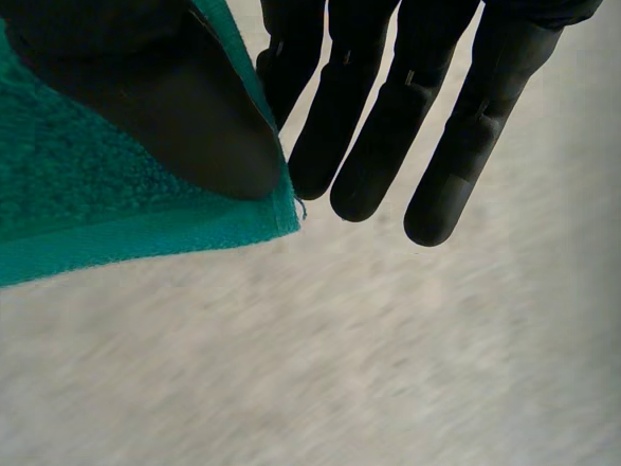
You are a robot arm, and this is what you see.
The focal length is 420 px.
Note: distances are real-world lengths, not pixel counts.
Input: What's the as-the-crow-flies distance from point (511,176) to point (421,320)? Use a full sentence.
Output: A string stretched from point (511,176) to point (421,320) would measure 34.8 cm.
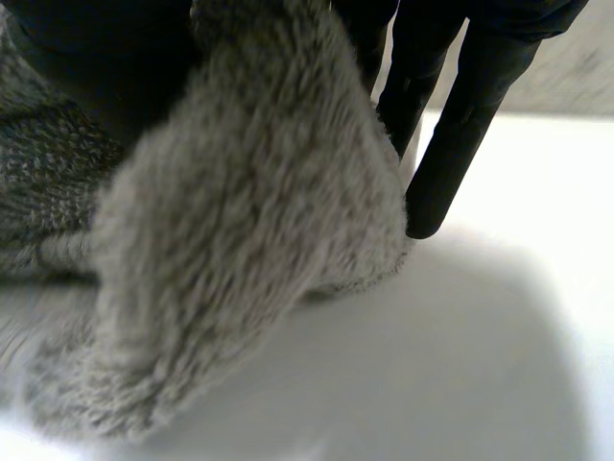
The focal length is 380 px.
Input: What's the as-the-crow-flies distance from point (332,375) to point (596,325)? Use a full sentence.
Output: A string stretched from point (332,375) to point (596,325) would measure 23.5 cm.
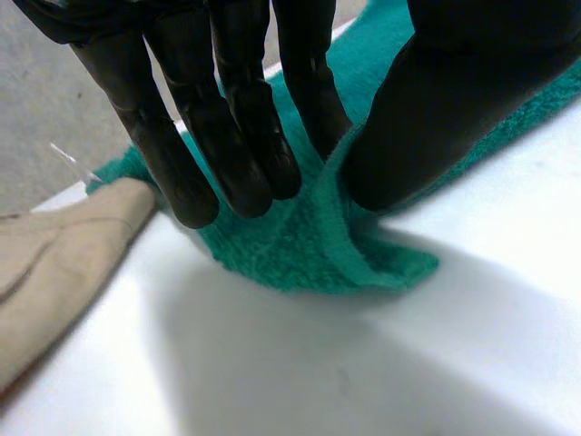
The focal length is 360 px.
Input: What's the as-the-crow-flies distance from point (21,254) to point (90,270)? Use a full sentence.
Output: A string stretched from point (21,254) to point (90,270) would measure 4.7 cm.
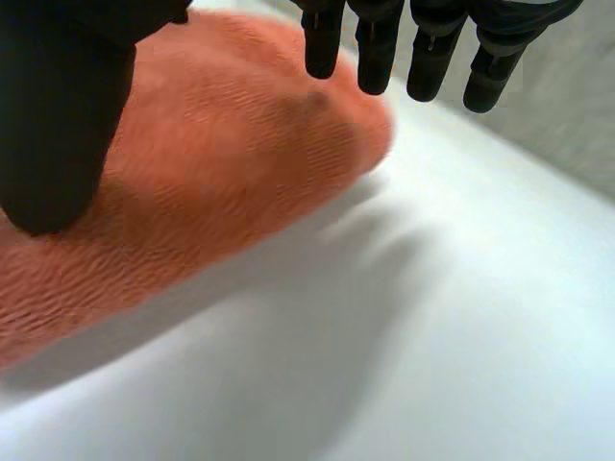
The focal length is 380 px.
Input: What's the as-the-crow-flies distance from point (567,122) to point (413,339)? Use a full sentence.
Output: A string stretched from point (567,122) to point (413,339) would measure 47.5 cm.
